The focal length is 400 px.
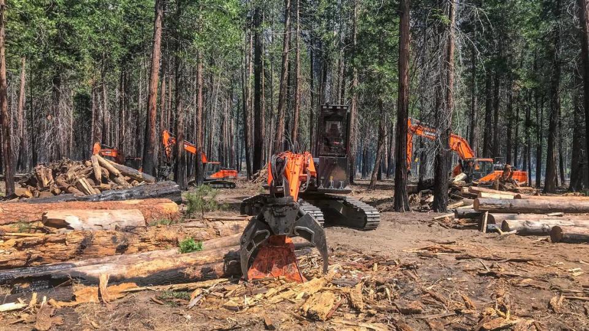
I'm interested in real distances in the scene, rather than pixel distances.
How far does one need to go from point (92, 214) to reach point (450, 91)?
11182mm

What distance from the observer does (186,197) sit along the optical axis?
13.7m

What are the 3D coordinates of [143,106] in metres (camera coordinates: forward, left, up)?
(37.56, 14.07, 5.53)

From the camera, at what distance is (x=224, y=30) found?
19.5 metres

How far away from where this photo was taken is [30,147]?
4688 centimetres

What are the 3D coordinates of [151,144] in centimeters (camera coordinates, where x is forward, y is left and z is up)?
(1650, 588, 87)

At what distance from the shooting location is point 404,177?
1352 centimetres

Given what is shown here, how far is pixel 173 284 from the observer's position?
19.4 feet

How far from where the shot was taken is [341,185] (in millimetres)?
10117

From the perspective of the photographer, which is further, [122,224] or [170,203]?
[170,203]

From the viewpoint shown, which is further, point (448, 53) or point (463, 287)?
point (448, 53)

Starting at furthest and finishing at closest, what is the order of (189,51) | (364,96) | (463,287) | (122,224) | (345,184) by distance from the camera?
(364,96) → (189,51) → (345,184) → (122,224) → (463,287)

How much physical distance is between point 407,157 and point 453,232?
12.2 ft

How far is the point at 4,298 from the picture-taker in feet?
16.4

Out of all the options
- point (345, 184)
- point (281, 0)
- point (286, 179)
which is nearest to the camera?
point (286, 179)

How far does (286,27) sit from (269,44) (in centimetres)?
773

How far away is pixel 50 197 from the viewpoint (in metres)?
11.9

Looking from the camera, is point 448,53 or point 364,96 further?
point 364,96

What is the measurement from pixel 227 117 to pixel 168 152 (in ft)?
74.7

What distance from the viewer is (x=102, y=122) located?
34.9 meters

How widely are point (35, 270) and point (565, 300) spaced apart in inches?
285

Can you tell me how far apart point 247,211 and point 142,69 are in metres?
27.8

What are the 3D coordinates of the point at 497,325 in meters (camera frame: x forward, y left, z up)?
(4.67, -2.36, -1.86)
